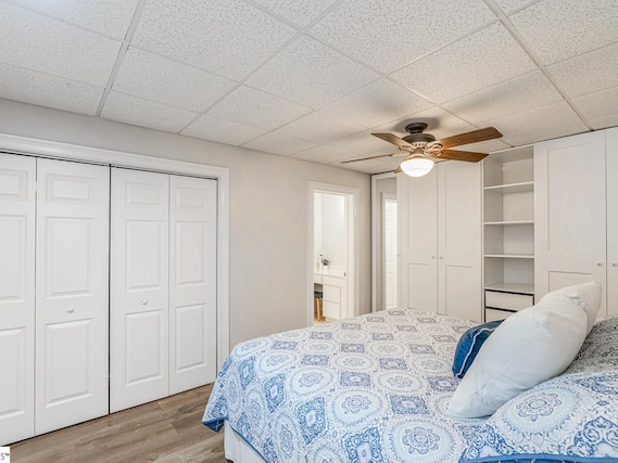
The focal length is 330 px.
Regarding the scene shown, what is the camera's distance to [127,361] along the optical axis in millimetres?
2843

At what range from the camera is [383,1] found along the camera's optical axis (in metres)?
1.36

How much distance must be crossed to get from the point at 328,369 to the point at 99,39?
2.03 meters

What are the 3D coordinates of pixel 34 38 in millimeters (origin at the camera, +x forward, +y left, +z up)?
(1618, 1353, 951)

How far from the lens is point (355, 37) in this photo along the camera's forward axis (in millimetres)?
1603

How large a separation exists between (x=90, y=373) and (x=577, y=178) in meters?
4.51

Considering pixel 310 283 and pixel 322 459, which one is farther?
pixel 310 283

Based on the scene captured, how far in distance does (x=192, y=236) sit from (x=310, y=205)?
4.97ft

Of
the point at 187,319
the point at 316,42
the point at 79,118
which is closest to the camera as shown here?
the point at 316,42

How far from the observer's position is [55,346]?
2.50 meters

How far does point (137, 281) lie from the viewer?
9.53ft

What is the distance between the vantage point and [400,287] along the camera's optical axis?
4.38 m

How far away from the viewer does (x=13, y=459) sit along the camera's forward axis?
215 cm

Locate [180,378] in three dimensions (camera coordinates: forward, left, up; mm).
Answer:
(3134, 1220, -1403)

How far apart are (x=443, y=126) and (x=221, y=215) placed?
2.25m

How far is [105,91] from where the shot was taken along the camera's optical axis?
2203 millimetres

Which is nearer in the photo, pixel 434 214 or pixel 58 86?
pixel 58 86

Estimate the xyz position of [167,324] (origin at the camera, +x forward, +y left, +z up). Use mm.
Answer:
(3069, 1317, -869)

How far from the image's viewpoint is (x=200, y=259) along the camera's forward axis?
3275 millimetres

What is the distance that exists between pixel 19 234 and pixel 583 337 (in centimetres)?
335

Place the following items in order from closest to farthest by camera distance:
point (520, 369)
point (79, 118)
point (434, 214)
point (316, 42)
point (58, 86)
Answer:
point (520, 369)
point (316, 42)
point (58, 86)
point (79, 118)
point (434, 214)

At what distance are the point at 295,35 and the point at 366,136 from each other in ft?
5.42

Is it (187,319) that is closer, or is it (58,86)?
(58,86)
